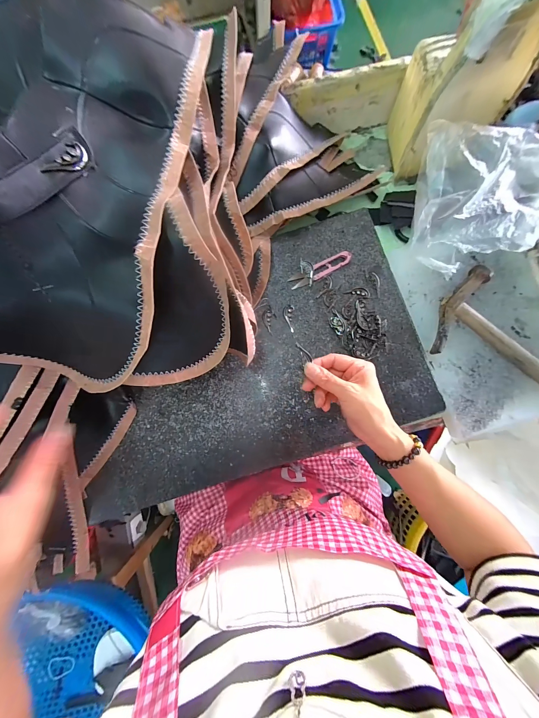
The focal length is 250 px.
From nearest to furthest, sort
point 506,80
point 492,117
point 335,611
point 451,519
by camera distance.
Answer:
point 335,611, point 451,519, point 506,80, point 492,117

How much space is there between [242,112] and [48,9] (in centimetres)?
19.8

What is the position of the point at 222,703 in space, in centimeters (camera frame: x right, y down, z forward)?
(-2.7, 19.8, 14.6)

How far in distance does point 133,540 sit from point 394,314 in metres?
1.018

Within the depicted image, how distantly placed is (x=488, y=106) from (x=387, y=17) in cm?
166.0

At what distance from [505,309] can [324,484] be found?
39.2 centimetres

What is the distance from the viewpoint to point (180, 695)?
0.504 feet

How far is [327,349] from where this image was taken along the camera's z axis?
38.2 cm

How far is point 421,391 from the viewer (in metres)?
0.368

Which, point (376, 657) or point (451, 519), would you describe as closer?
point (376, 657)

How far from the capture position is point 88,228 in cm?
22.0

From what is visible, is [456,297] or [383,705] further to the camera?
[456,297]

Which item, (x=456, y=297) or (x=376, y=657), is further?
(x=456, y=297)

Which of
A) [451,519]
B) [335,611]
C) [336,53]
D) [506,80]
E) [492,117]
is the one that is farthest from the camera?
[336,53]

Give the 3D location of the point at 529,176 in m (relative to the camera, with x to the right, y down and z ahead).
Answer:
(0.339, -0.239, 0.332)

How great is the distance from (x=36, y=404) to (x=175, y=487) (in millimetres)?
202

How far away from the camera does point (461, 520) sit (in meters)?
0.271

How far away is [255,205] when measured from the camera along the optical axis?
374 mm

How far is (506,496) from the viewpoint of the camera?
1.992ft

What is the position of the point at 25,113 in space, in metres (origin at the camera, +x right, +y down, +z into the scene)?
(-0.191, -0.192, 0.199)

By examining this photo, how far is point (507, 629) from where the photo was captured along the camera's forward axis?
0.555 feet

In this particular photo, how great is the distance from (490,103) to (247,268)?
15.50 inches

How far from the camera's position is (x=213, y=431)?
0.373 m
